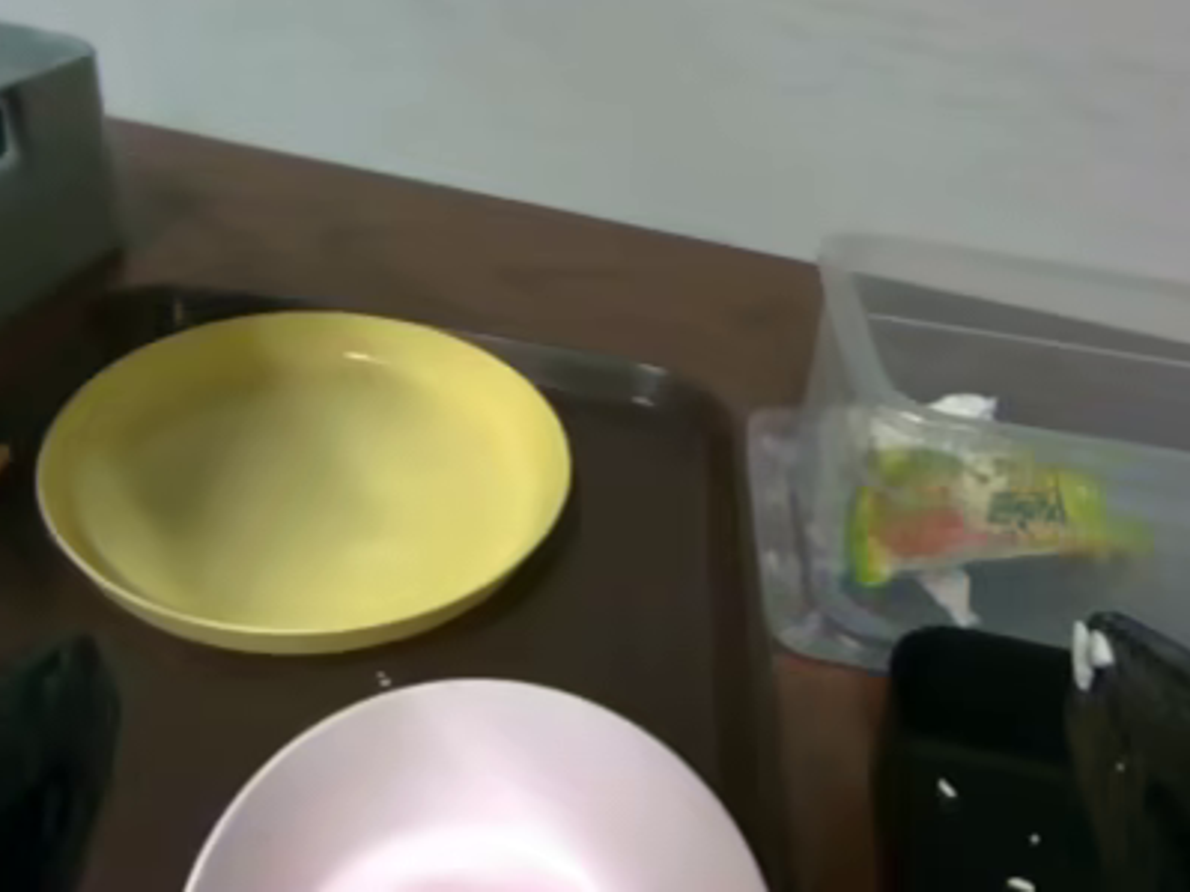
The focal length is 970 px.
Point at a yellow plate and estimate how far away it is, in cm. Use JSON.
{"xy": [305, 460], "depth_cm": 37.1}
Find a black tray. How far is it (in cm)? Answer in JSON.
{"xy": [618, 622], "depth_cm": 32.5}
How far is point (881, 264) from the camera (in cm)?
37.9
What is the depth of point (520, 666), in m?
0.30
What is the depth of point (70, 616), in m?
0.29
